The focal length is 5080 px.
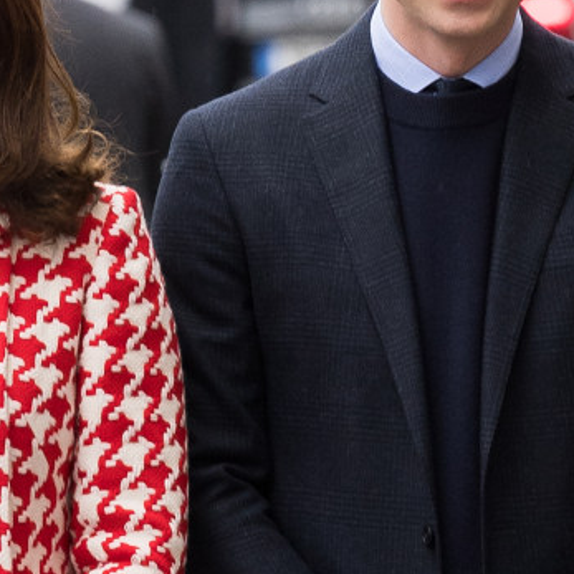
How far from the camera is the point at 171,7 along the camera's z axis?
937 inches

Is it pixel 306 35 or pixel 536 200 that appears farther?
pixel 306 35

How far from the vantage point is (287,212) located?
6414 millimetres

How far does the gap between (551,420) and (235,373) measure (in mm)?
402

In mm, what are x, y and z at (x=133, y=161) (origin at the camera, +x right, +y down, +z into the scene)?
(-426, -349, 14071)

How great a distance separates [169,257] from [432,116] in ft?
1.24

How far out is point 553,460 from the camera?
6245mm

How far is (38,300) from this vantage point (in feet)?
19.8

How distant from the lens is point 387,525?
6.27 meters

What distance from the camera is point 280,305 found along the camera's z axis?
6.35 metres

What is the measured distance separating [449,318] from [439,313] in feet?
0.06

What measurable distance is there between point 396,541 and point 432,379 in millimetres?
209

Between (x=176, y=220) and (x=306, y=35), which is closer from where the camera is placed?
(x=176, y=220)

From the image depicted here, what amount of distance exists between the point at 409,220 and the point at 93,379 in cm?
59

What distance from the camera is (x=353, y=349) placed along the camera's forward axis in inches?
248

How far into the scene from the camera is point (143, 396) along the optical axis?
19.7 feet

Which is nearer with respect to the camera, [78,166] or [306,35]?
[78,166]

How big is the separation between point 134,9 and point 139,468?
17564mm

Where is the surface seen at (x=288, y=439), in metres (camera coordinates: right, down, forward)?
(0.00, 0.19, 6.37)

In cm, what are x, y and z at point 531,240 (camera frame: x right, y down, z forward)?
(30, -6, 627)

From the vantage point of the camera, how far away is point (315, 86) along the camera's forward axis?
658 cm
